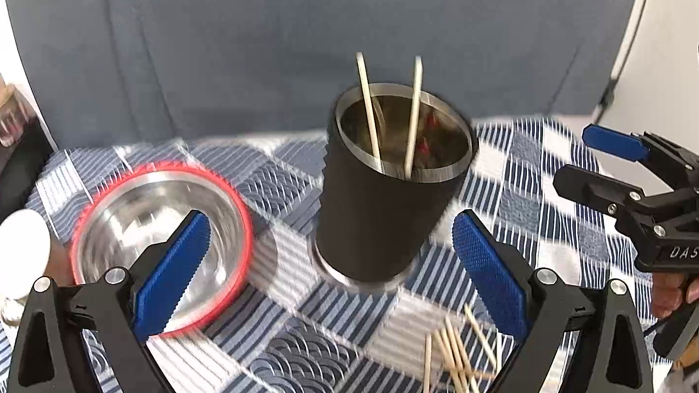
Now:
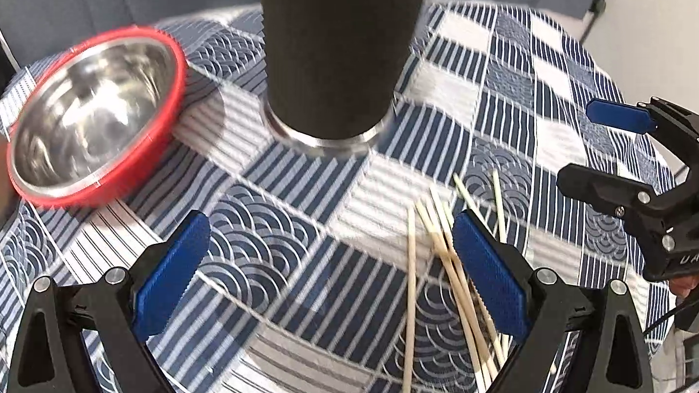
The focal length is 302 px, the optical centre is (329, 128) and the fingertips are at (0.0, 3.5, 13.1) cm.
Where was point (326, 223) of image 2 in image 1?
[363, 347]
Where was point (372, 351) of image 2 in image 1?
out of view
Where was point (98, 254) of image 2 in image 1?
[169, 363]
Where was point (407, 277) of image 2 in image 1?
[423, 385]
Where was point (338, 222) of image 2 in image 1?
[373, 346]
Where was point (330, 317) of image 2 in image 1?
out of view
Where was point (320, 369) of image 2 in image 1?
out of view
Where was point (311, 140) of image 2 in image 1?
[352, 281]
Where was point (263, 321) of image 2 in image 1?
out of view
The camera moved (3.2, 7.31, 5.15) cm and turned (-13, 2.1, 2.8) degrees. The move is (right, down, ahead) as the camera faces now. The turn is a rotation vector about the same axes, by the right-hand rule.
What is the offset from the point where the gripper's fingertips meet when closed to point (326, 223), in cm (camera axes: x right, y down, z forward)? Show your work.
Same point in image 1: (363, 347)
Lens distortion: too large to triangulate
Depth by eye: about 19.7 cm
Right of the camera: about -0.2 cm
Down from the camera: about 6.4 cm
From the fingertips = (right, down, depth) - fingertips = (-0.2, 6.4, 19.7) - (0.0, 3.5, 13.1) = (-0.2, 2.9, 6.6) cm
If I closed now, would that point be between the fingertips? no
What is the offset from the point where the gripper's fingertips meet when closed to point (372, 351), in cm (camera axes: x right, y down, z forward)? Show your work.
Same point in image 1: out of view, so can't triangulate
Depth by eye: about 14.4 cm
Right of the camera: about 2.6 cm
Down from the camera: about 13.5 cm
From the fingertips = (right, down, depth) - fingertips = (2.6, 13.5, 14.4) - (0.0, 3.5, 13.1) = (2.6, 10.0, 1.3) cm
If I closed now, would that point be between the fingertips? no
